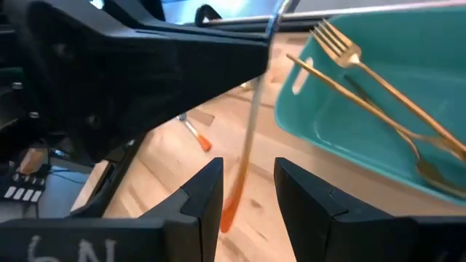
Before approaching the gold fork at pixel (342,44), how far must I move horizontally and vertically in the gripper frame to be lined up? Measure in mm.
Right 112 mm; up 53 mm
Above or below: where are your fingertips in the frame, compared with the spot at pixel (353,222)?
Above
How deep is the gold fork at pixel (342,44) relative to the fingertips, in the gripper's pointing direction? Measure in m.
0.183 m
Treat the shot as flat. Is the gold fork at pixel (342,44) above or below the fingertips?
Above
